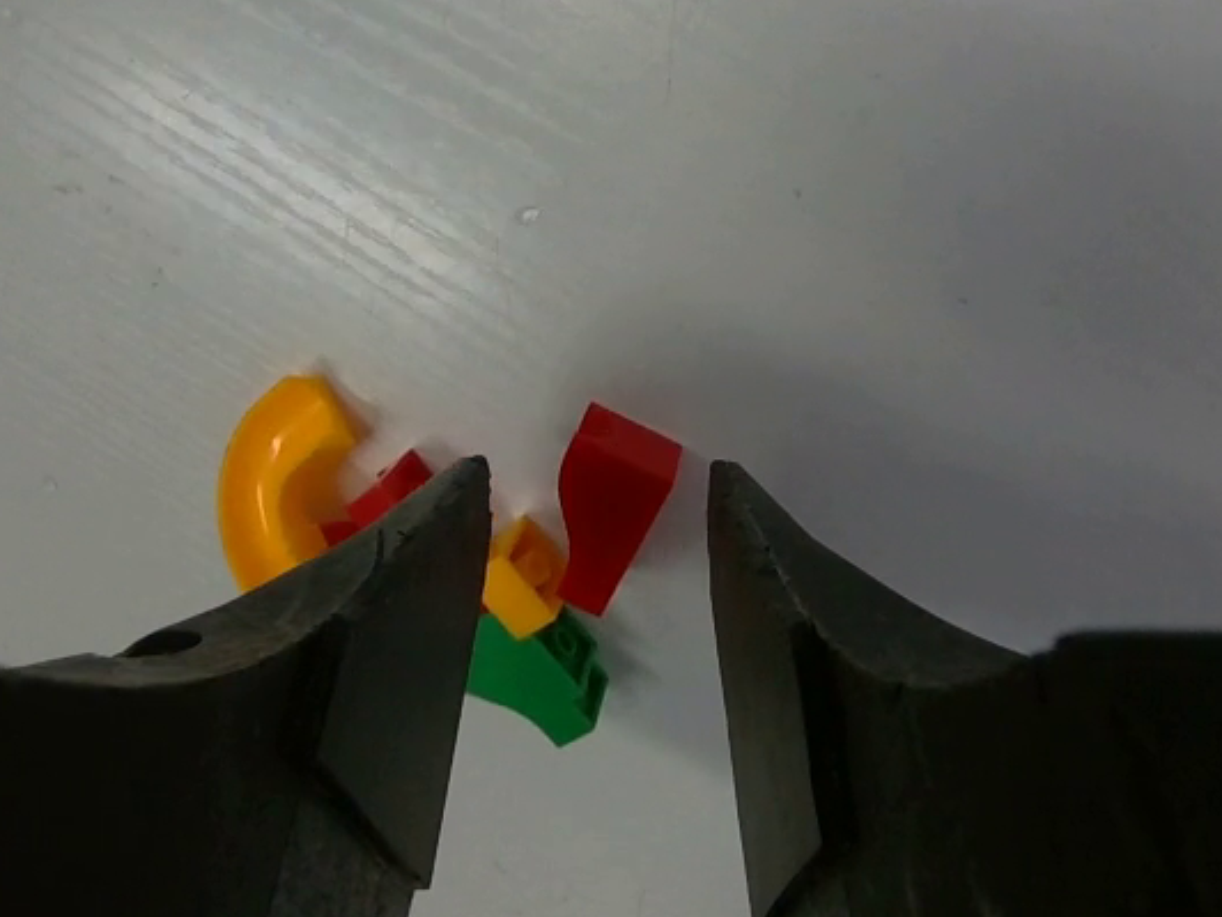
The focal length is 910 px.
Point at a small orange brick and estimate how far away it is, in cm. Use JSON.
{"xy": [520, 578], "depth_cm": 16.4}
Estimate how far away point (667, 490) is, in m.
0.16
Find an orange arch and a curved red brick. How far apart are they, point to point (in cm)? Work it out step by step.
Orange arch: pixel (272, 474), depth ≈ 16.7 cm
Curved red brick: pixel (614, 497), depth ≈ 15.7 cm
Offset in the image plane ≈ 6.4 cm
Depth offset = 16.7 - 15.7 = 1.0 cm
Total distance = √(offset in the image plane² + depth offset²) = √(6.4² + 1.0²) = 6.5 cm
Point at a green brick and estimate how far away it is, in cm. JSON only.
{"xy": [540, 674], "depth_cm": 17.1}
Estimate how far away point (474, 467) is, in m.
0.14
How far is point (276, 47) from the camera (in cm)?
15.3
